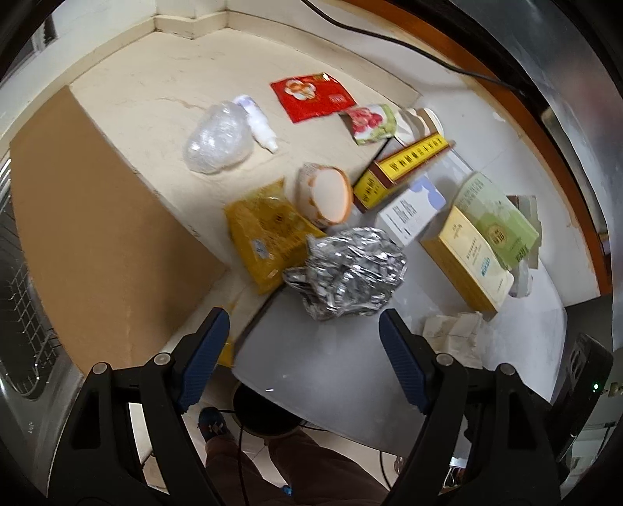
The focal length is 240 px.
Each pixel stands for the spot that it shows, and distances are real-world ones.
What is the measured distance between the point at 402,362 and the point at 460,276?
167mm

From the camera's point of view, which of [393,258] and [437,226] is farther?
[437,226]

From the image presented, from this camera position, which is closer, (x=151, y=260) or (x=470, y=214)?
(x=151, y=260)

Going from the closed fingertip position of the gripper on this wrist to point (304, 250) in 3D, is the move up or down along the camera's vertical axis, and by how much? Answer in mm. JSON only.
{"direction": "up", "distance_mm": 34}

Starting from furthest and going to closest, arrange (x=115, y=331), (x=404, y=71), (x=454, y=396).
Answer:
(x=404, y=71), (x=115, y=331), (x=454, y=396)

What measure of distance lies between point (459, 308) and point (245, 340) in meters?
0.217

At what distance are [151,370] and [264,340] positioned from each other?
11.1 centimetres

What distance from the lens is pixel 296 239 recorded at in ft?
0.544

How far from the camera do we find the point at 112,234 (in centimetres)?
15.3

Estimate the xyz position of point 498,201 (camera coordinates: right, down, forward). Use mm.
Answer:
(196, -48, 184)

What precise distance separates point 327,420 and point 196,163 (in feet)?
0.781

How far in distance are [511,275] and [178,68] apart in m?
0.506

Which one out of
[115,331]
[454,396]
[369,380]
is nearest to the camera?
[454,396]

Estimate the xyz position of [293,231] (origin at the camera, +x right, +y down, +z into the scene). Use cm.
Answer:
(-0.9, -1.2, 16.7)

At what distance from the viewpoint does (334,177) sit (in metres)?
0.183

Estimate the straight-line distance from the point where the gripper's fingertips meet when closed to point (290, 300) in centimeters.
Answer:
5.2

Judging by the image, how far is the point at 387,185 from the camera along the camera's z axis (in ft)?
0.567

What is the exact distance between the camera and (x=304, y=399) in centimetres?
15.9

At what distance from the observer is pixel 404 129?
0.257m

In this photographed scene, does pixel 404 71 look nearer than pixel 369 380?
No

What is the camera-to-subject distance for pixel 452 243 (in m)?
0.191

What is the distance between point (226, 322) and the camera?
109 millimetres

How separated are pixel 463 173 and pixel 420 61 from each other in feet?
0.579

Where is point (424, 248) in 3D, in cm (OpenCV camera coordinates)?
(12.1, 0.0, 22.7)

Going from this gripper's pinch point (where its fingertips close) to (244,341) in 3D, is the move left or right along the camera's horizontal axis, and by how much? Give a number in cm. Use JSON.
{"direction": "left", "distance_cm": 4.4}

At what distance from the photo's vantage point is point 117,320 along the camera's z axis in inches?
5.36

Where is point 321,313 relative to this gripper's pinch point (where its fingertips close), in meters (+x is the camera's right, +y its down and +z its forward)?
(0.011, 0.008, 0.023)
